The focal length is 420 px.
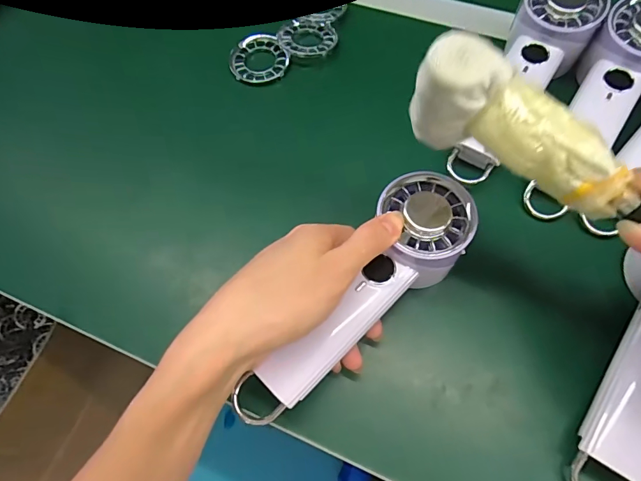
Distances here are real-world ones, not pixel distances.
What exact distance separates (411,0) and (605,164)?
319mm

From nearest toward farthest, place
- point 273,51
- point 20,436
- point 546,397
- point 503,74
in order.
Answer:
point 503,74
point 546,397
point 273,51
point 20,436

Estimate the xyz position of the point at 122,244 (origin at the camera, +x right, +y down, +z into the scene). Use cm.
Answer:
(-31.0, 0.7, 66.2)

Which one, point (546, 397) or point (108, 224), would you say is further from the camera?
point (108, 224)

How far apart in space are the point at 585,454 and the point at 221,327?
223 mm

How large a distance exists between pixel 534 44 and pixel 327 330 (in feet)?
0.946

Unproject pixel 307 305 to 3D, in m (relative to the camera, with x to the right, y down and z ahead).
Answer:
(-0.007, 0.034, 0.220)

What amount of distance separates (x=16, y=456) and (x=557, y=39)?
80.3 cm

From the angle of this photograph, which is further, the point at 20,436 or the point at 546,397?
the point at 20,436

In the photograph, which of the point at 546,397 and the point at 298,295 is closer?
the point at 298,295

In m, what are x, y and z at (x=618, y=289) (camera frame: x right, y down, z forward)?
(0.202, 0.033, 0.285)

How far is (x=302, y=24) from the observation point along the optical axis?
0.420 metres

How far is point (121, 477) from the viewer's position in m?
0.194

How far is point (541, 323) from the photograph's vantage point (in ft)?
0.991

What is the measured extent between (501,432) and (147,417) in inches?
8.87

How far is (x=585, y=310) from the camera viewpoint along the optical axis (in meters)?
0.294

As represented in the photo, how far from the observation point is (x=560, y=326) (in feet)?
0.977

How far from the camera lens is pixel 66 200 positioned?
58.6cm

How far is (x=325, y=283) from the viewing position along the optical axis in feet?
0.740

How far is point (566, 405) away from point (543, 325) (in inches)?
2.11

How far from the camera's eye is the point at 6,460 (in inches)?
22.50

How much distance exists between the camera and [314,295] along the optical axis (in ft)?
0.728

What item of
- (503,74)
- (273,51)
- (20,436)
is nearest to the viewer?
(503,74)
